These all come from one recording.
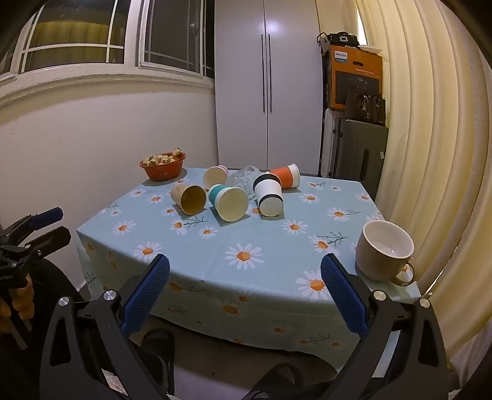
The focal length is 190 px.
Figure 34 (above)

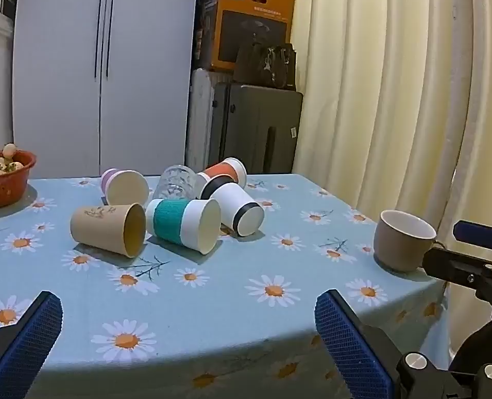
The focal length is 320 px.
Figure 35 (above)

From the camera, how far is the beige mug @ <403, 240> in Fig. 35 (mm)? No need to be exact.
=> ~424 mm.
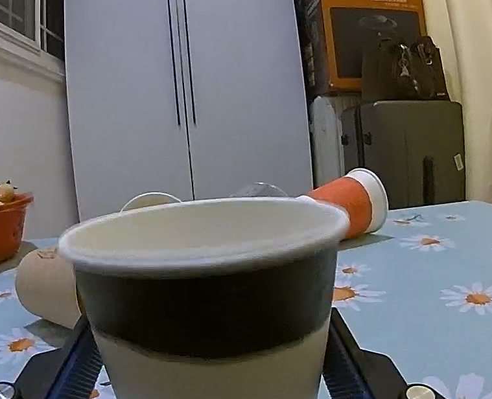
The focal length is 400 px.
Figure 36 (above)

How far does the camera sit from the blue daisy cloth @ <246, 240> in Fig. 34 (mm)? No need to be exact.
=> ~359 mm.
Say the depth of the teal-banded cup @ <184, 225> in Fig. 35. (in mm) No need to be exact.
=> ~405 mm.
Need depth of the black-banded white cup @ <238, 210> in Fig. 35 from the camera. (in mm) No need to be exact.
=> ~479 mm.
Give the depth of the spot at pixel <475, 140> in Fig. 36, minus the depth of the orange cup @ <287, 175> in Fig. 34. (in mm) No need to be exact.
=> 614 mm.
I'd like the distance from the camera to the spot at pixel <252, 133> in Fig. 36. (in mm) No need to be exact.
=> ~1644 mm.
